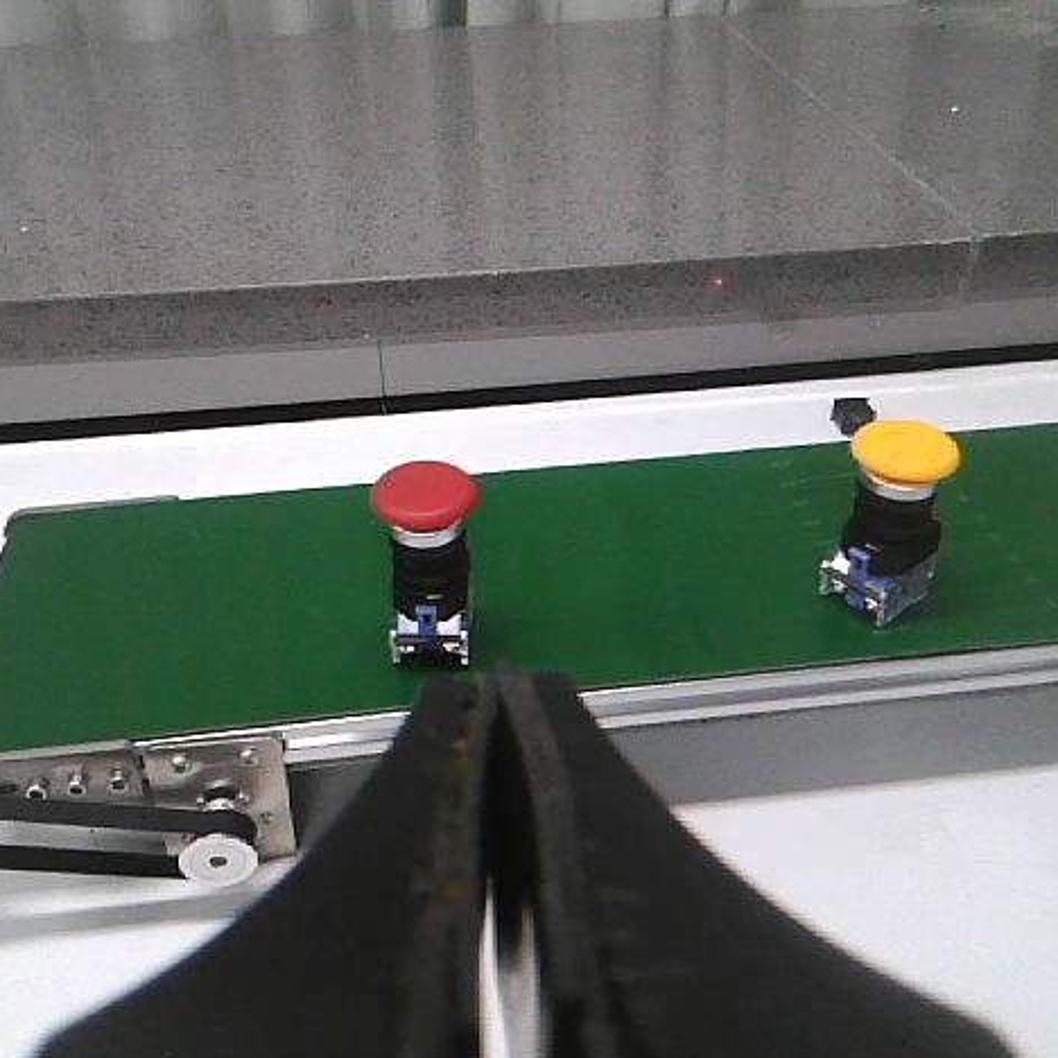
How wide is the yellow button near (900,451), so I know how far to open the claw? About 3.7 centimeters
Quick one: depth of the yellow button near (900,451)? About 41.2 centimeters
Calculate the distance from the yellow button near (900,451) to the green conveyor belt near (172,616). About 29.2 centimeters
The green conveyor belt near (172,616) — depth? About 45.4 centimeters
